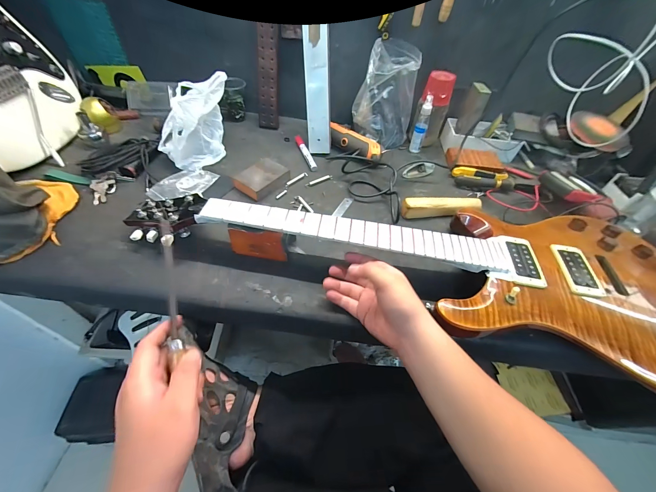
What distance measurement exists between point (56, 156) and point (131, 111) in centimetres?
21.4

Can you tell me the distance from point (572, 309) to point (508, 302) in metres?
0.094

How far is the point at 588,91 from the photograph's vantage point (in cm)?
60.5

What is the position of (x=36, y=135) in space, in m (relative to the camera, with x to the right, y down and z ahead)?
(-0.585, -0.223, 0.554)

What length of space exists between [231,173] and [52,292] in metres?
0.368

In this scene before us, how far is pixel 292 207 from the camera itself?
1.843ft

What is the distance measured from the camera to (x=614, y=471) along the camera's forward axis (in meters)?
1.128

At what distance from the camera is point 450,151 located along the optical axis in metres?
0.690

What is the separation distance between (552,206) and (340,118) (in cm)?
54.2

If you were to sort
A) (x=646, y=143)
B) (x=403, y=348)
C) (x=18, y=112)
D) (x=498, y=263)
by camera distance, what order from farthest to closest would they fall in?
(x=646, y=143)
(x=18, y=112)
(x=498, y=263)
(x=403, y=348)

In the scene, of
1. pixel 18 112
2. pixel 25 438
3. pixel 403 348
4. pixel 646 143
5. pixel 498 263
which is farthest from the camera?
pixel 25 438

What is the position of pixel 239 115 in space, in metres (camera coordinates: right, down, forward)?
(-0.241, -0.354, 0.748)

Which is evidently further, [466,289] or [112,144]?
[112,144]

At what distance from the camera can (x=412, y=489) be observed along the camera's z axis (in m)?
0.436

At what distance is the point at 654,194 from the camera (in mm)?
522

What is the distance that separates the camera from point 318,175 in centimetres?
63.1

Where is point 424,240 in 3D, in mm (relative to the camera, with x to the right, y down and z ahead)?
(153, -8, 436)

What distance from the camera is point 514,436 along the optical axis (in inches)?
11.10

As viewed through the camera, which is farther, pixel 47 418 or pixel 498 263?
pixel 47 418

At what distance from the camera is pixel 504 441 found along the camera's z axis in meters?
0.280

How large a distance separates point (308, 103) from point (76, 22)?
0.646 m

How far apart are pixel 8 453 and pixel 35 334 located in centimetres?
31.3
